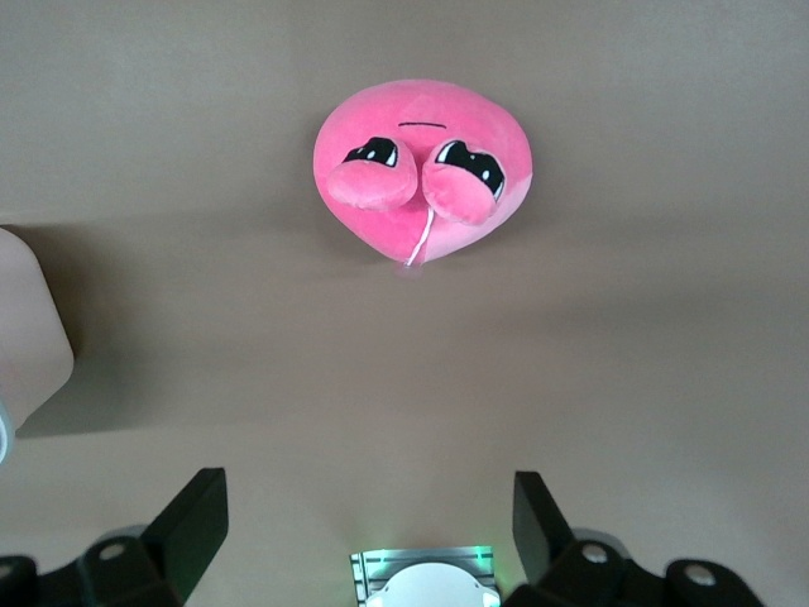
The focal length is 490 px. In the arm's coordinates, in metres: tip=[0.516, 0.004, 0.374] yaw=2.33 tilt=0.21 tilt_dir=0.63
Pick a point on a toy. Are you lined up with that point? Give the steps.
Toy: at (422, 163)
Spot straight below the gripper: (402, 250)
Offset right in the image ≈ 0.019 m
Offset up in the image ≈ 0.094 m
Image right, in the arm's axes = (cos(yaw), sin(yaw)) = (cos(2.33), sin(2.33)) = (-0.688, 0.725)
Image up, in the arm's axes = (-sin(yaw), cos(yaw)) = (-0.725, -0.688)
Move = offset right × image right + offset up × image up = 0.019 × (-0.688, 0.725) + 0.094 × (-0.725, -0.688) = (-0.081, -0.051) m
Target = tip + move = (0.516, 0.004) + (-0.081, -0.051) = (0.435, -0.047) m
Length of the move = √((-0.081)² + (-0.051)²) = 0.096 m
Lined up (within 0.02 m)? 0.096 ≥ 0.02, so no
